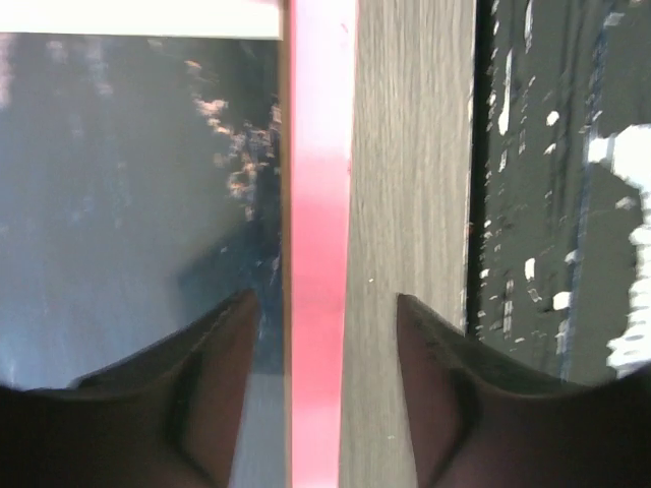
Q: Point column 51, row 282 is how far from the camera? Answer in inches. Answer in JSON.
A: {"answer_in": 9.3}
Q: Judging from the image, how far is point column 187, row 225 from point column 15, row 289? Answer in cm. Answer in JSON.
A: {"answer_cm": 9.8}
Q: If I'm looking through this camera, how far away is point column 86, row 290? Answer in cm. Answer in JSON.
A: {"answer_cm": 23.9}
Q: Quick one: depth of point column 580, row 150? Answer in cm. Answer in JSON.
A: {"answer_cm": 24.9}
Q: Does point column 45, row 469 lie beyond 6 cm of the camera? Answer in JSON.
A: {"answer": false}
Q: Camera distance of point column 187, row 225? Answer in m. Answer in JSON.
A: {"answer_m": 0.236}
